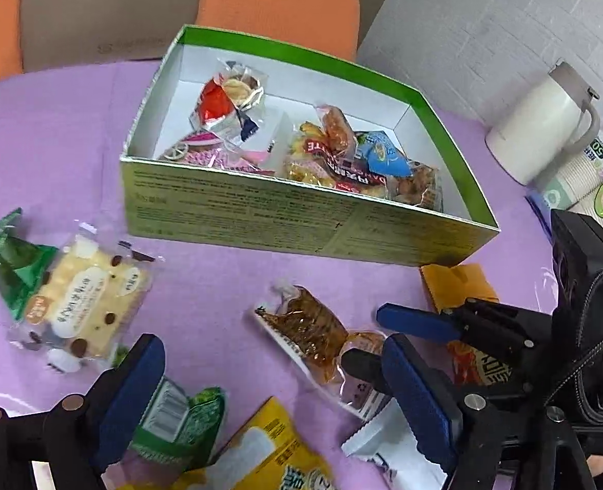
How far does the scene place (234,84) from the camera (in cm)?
26.7

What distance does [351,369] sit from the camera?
0.166m

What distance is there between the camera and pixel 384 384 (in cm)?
15.6

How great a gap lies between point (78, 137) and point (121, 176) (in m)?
0.130

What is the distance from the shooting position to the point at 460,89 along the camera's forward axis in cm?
67.6

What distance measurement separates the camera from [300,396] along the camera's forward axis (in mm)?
173

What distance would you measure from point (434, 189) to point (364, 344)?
0.535ft

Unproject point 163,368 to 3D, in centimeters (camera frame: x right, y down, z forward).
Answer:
(-4.8, 4.4, 9.8)

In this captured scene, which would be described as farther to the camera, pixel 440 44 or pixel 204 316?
pixel 440 44

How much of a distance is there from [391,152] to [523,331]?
0.178 meters

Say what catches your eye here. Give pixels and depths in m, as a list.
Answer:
- table (57,158): 0.191 m

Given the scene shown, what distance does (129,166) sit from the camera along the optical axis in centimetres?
13.7

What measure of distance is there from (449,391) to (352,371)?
9.6 cm

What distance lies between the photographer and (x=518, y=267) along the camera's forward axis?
349 mm

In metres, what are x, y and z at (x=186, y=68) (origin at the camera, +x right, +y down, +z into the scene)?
(-0.118, -0.189, 0.283)

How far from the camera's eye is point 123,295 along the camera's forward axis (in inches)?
6.01

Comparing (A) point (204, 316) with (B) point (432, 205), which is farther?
(B) point (432, 205)
